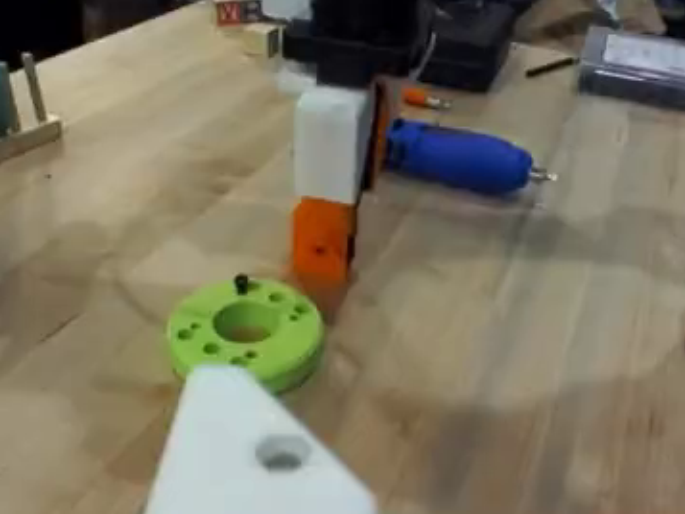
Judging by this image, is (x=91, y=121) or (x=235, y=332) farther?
(x=91, y=121)

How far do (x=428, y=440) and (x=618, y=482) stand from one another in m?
0.10

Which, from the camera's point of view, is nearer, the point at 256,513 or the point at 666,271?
the point at 256,513

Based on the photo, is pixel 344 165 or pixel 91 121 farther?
pixel 91 121

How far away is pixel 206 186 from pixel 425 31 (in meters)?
0.26

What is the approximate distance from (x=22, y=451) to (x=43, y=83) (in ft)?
1.60

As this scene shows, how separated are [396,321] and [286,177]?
0.667 feet

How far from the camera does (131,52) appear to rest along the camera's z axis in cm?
81.7

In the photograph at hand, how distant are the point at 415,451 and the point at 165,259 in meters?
0.23

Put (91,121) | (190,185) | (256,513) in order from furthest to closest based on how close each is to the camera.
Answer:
(91,121) > (190,185) > (256,513)

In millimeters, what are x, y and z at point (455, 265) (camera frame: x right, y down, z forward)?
(81, 6, 498)

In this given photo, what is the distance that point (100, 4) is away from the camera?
2.18 meters

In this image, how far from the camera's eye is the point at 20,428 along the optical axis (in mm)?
357

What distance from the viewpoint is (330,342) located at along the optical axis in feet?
1.39

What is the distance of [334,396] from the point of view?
38.6cm

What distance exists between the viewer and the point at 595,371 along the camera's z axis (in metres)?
0.41

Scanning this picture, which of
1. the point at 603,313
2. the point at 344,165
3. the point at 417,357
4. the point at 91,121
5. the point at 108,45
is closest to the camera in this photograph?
the point at 344,165

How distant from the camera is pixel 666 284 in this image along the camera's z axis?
492 mm

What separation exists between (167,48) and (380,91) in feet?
1.75

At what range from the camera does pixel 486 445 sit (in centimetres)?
36.1

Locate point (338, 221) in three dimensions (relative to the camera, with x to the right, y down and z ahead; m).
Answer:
(-0.002, -0.022, 0.445)

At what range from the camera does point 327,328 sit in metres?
0.43

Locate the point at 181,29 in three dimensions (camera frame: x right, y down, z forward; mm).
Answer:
(-201, -284, 895)
